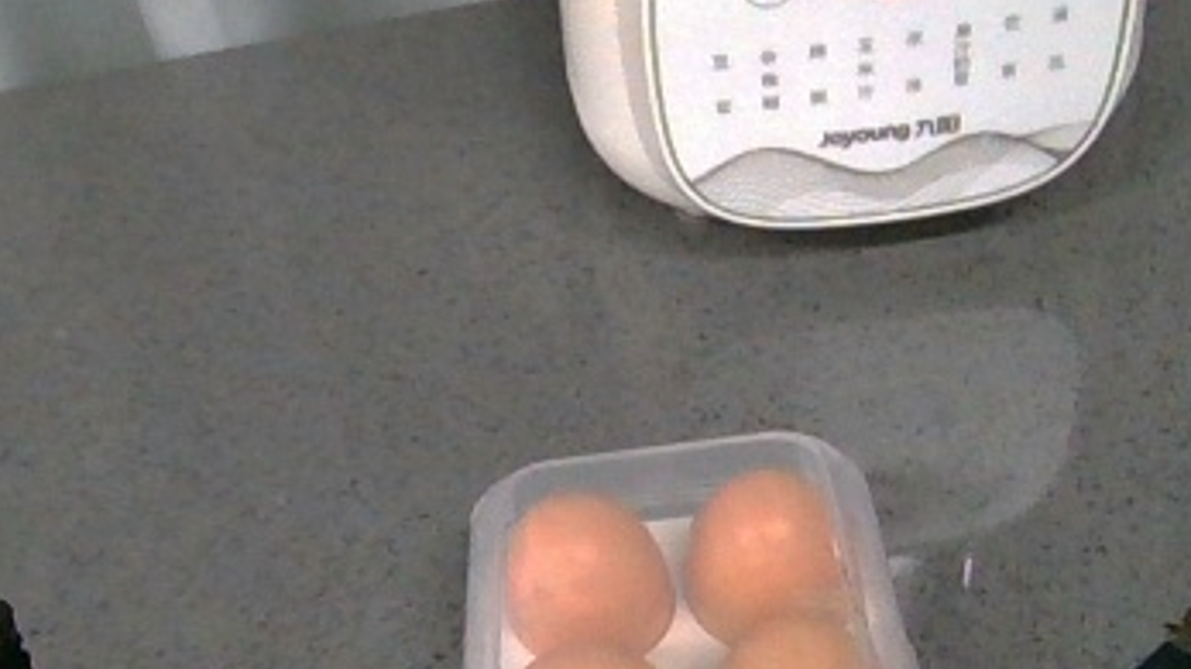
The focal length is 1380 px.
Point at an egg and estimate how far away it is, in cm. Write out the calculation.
Pixel: (588, 571)
Opposite edges: (509, 574), (671, 574)
Apparent span = 671 - 509 = 162 px
Actual span ≈ 3.8 cm
Depth = focal length × actual span / apparent span = 1380 × 3.8 / 162 = 32.4 cm
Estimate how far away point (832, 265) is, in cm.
49.1
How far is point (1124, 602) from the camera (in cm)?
36.1
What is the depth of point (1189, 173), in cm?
49.9
